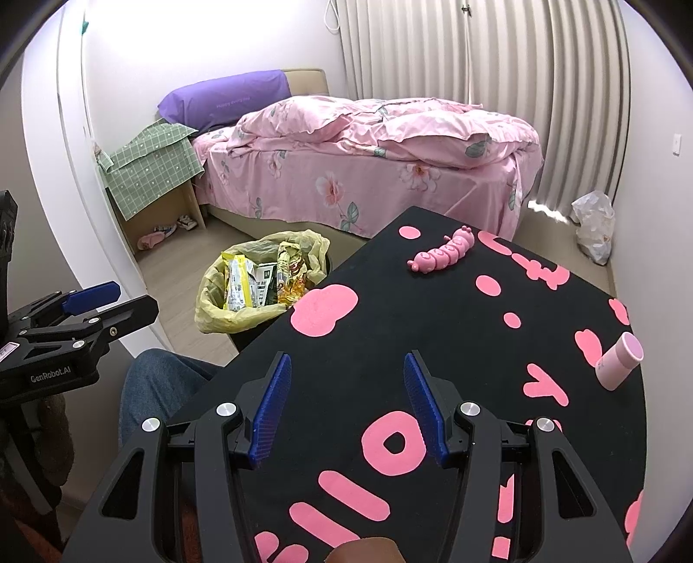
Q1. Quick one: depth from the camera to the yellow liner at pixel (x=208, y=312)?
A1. The scene depth at the yellow liner at pixel (x=208, y=312) is 34.1 cm.

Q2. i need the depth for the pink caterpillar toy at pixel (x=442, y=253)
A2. The pink caterpillar toy at pixel (x=442, y=253) sits 36.7 cm from the camera.

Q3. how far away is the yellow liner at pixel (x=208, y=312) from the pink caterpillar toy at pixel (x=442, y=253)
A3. The straight-line distance between the pink caterpillar toy at pixel (x=442, y=253) and the yellow liner at pixel (x=208, y=312) is 34.4 cm.

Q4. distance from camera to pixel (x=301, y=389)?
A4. Along the camera's viewing axis, pixel (x=301, y=389) is 23.9 cm out.

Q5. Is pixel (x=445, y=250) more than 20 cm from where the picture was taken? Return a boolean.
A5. true

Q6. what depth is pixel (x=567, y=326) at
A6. From the look of it, pixel (x=567, y=326) is 29.5 cm from the camera.

